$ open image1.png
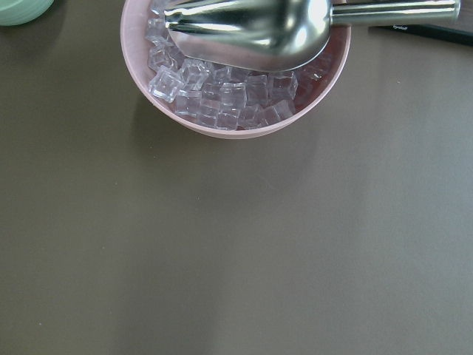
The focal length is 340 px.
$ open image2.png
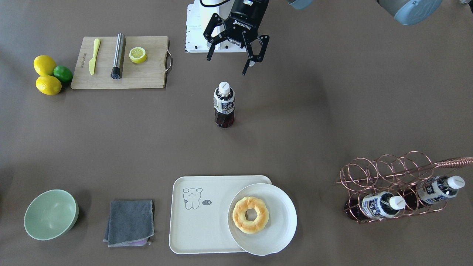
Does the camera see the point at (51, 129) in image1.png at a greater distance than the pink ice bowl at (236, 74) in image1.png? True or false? true
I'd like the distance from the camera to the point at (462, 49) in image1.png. 40.0 centimetres
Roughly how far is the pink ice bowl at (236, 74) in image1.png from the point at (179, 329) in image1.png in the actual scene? 26.5 centimetres
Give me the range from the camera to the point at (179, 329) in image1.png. 35.4 centimetres
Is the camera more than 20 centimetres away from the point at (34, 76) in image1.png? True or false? true
